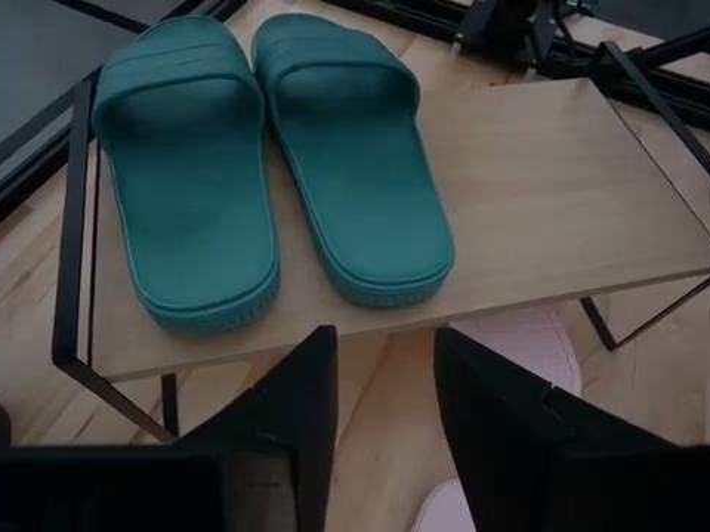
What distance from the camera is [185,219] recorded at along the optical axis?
26.7 cm

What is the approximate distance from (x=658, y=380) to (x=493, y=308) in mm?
255

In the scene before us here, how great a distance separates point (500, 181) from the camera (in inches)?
14.10

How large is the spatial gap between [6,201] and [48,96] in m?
1.729

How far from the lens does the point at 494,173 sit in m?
0.361

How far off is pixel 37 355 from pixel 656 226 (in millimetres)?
501

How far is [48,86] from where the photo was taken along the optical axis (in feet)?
6.128

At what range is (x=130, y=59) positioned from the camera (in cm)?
28.8

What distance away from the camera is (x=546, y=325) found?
15.33 inches

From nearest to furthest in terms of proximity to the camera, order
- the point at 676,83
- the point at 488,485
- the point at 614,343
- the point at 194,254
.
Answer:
1. the point at 488,485
2. the point at 194,254
3. the point at 614,343
4. the point at 676,83

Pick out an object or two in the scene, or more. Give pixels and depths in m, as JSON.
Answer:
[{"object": "pink slide", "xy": [534, 343], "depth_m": 0.380}, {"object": "shelf", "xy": [562, 192], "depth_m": 0.358}]

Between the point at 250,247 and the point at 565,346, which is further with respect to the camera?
the point at 565,346

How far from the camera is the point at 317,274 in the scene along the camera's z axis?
0.979 ft

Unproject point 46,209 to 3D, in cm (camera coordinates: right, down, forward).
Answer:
(-31.3, -5.8, 47.6)

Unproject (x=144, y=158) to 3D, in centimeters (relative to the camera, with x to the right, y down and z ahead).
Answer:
(-12.6, -6.4, 28.2)

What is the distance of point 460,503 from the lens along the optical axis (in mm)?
348

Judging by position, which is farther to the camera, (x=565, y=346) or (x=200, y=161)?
(x=565, y=346)
